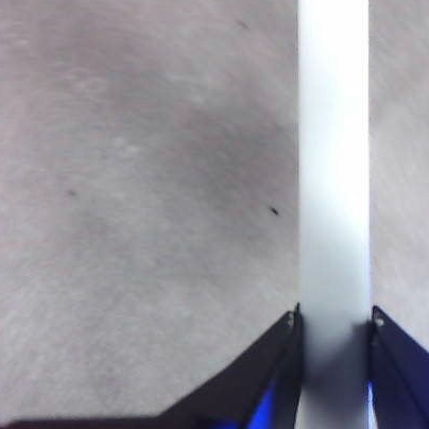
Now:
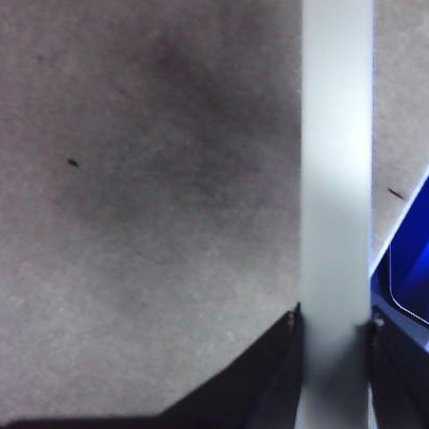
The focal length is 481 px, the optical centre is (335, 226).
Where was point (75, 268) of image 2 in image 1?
[245, 297]
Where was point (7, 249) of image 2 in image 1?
[194, 264]
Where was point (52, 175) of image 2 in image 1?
[253, 216]
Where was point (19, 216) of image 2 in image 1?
[214, 241]
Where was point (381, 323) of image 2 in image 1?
on the gripper
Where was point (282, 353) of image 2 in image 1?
on the gripper
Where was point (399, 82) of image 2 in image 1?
out of view
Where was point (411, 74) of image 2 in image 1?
out of view
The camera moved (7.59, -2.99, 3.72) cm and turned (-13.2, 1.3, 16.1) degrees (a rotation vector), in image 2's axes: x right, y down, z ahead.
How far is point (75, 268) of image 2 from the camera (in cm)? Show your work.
Match in image 1: (245, 297)
Lens distortion: small
With the camera's turn undone = (245, 297) rotated by (13.2, -1.3, -16.1) degrees = (243, 211)
Parallax in x = 243 - 75 = 168 px
Pixels from centre = 243 - 335 = -92 px
Depth = (focal length * move right - pixels from centre * move ahead) / parallax = (481 * 7.59 - (-92) * 3.72) / 168 = (3650.79 - (-342.24)) / 168 = 3993.03 / 168 = 23.8 cm
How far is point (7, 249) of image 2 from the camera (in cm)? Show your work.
Match in image 1: (194, 264)
Lens distortion: small
With the camera's turn undone = (194, 264) rotated by (13.2, -1.3, -16.1) degrees = (183, 194)
Parallax in x = 183 - 7 = 176 px
Pixels from centre = 183 - 335 = -152 px
Depth = (focal length * move right - pixels from centre * move ahead) / parallax = (481 * 7.59 - (-152) * 3.72) / 176 = (3650.79 - (-565.44)) / 176 = 4216.23 / 176 = 24.0 cm
